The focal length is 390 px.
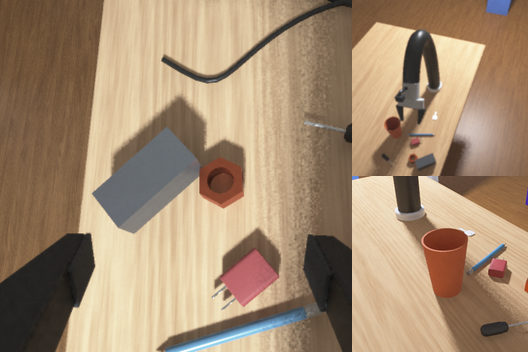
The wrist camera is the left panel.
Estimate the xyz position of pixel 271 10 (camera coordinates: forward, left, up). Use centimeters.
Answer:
(40.3, -10.0, 17.2)

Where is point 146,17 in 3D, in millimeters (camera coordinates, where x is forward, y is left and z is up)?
(438, 33, 179)

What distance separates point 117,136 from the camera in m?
0.405

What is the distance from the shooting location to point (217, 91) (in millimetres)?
392

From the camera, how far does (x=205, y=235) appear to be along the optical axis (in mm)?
355

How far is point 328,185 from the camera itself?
0.342m

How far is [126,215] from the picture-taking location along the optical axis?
33.5cm

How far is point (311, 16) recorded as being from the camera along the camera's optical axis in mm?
388

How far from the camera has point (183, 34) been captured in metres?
0.421

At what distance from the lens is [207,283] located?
343 millimetres

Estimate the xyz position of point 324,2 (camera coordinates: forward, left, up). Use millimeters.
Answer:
(391, -150, 176)

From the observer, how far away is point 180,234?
0.361m
